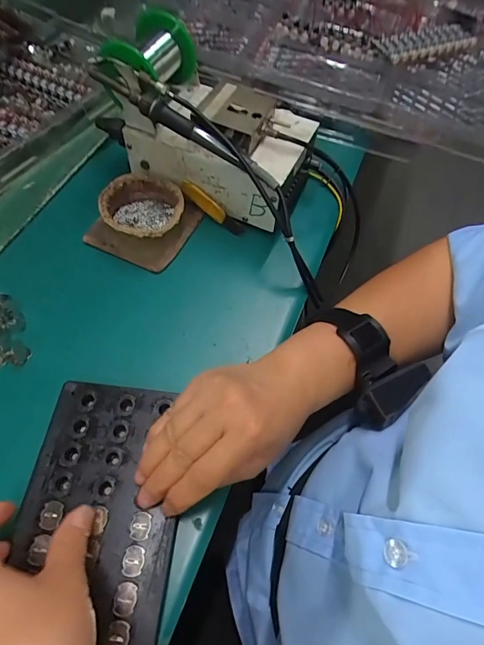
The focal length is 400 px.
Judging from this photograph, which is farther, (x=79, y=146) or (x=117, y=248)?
(x=79, y=146)

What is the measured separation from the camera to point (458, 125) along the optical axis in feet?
1.582

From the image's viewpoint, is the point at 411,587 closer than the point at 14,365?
Yes

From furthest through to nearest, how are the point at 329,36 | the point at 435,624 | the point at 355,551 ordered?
the point at 329,36
the point at 355,551
the point at 435,624

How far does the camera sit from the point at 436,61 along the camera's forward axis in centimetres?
51.3

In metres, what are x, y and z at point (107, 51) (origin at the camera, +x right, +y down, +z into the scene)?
(-0.122, -0.246, 0.364)

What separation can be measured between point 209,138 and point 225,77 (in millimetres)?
178

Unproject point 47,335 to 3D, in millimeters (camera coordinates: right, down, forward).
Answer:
(-177, 12, 366)

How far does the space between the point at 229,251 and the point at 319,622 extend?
0.328 m

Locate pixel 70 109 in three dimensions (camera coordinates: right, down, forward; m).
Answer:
(-0.223, -0.277, 0.523)

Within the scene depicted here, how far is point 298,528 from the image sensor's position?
0.291 m

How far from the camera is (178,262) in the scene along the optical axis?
41.4 cm

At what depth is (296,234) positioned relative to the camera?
0.425 metres

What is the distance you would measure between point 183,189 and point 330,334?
232mm

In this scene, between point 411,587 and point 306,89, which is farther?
point 306,89

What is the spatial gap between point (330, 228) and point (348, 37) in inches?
12.49

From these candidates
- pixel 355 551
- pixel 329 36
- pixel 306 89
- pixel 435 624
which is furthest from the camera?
pixel 329 36

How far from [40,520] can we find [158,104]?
0.356 m

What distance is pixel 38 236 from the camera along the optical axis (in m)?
0.423

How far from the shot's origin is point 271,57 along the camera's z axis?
53.8 centimetres

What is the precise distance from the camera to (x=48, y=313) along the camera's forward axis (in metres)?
0.378

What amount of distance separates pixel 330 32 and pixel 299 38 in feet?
0.156

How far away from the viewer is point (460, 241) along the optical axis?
1.145 feet
